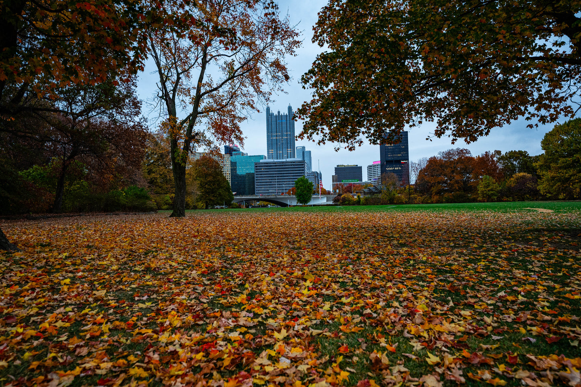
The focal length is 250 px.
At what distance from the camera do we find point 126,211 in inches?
998

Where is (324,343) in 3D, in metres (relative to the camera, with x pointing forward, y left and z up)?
(2.75, -0.38, -1.66)

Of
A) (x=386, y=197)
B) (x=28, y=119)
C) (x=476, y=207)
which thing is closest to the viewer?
(x=28, y=119)

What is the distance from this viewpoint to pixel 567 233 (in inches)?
325

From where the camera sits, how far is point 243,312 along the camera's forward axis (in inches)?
136

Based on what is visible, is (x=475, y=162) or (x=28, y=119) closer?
(x=28, y=119)

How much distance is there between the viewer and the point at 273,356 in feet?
8.29

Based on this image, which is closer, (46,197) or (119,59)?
(119,59)

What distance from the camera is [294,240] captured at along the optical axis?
8977mm

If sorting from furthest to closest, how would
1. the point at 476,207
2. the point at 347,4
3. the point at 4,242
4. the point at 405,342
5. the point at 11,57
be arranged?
1. the point at 476,207
2. the point at 347,4
3. the point at 4,242
4. the point at 11,57
5. the point at 405,342

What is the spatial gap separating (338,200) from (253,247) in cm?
6166

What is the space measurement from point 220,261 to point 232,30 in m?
6.27

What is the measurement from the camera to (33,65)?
16.4 feet

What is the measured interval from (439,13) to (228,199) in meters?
53.4

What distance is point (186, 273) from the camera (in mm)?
5250

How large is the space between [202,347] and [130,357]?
0.67 metres

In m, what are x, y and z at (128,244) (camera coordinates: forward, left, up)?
(7.92, 5.13, -1.62)

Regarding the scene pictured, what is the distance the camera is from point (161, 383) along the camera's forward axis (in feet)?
7.07

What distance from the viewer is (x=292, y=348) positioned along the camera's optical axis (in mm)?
2621

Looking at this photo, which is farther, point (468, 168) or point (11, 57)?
point (468, 168)

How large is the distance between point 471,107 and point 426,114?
257cm

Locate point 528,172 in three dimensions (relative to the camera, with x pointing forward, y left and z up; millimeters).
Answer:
(54125, -51536, 4622)

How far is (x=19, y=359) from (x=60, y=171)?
20.9 metres
